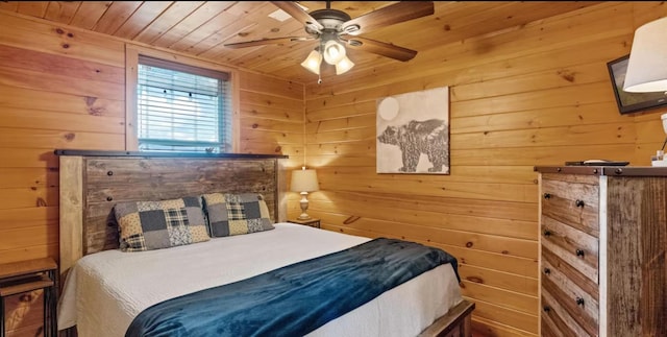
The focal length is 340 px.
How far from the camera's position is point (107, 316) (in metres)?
1.54

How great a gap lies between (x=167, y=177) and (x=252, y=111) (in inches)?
43.9

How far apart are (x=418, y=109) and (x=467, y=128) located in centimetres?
47

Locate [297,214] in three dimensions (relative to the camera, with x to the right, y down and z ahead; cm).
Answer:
(-41, 53, 388)

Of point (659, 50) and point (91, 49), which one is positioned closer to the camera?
point (659, 50)

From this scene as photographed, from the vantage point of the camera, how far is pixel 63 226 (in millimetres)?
2193

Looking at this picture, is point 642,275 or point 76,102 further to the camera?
point 76,102

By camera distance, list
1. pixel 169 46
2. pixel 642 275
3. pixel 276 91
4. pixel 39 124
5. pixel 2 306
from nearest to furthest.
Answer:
pixel 642 275, pixel 2 306, pixel 39 124, pixel 169 46, pixel 276 91

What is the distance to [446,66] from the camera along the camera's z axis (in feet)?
9.13

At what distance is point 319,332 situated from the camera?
137 centimetres

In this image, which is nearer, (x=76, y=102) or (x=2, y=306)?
(x=2, y=306)

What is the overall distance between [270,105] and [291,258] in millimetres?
2044

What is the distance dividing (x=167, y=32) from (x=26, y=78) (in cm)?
92

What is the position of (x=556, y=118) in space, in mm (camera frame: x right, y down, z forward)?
(1486, -334, 2262)

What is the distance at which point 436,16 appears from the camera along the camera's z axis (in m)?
2.17

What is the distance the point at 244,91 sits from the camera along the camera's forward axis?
11.1 ft

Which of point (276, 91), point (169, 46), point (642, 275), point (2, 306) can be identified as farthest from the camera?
point (276, 91)

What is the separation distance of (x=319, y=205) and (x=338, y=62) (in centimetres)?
225

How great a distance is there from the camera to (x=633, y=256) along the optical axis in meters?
1.15

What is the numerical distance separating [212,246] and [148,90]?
1455 millimetres

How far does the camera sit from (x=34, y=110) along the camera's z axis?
7.32 ft

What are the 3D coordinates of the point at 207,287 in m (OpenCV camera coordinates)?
(-0.57, 0.54, 1.54)

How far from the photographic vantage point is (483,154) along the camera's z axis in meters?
2.60
